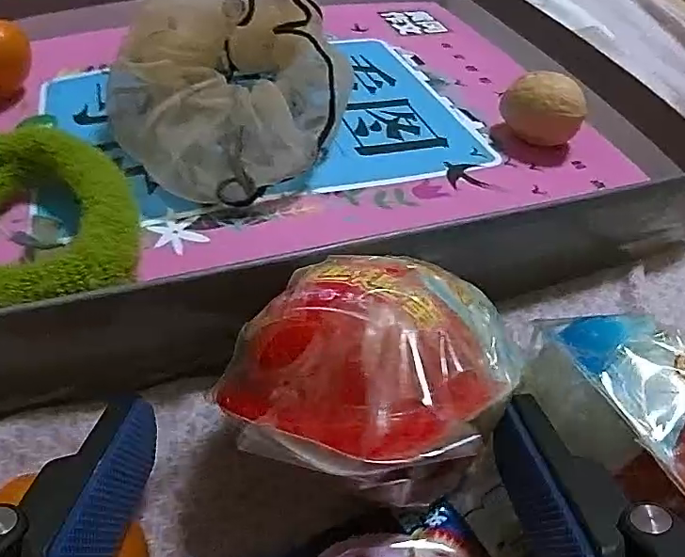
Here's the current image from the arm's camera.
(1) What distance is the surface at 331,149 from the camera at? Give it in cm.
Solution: 20.6
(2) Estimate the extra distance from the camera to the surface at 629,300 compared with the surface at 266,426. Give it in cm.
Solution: 8.0
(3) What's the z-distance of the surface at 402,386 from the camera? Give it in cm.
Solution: 9.7
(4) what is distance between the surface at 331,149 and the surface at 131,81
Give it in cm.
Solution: 7.5
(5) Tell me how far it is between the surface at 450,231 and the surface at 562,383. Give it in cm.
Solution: 4.7
